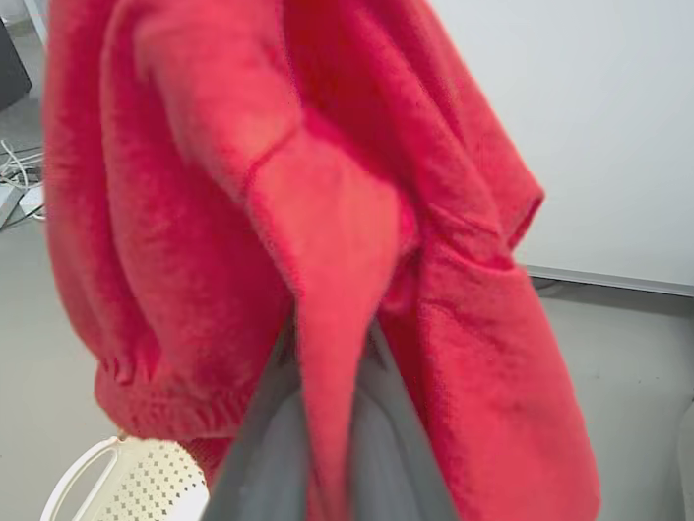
The camera sees the spot at pixel [651, 295] at a depth of 0.75 meters.
From where the picture was taken, the spot at pixel [44, 278] is about 0.92 meters away.
Depth comparison of the spot at pixel [124, 488] and the spot at pixel [7, 373]: the farther is the spot at pixel [7, 373].
The distance between the camera and the spot at pixel [631, 123] comes out to 0.55 meters.
The spot at pixel [631, 123] and the spot at pixel [673, 102] are 0.04 meters apart.
The image puts the spot at pixel [22, 109] at a depth of 1.76 meters.
The estimated depth of the spot at pixel [673, 102] from the camera is 0.53 meters.
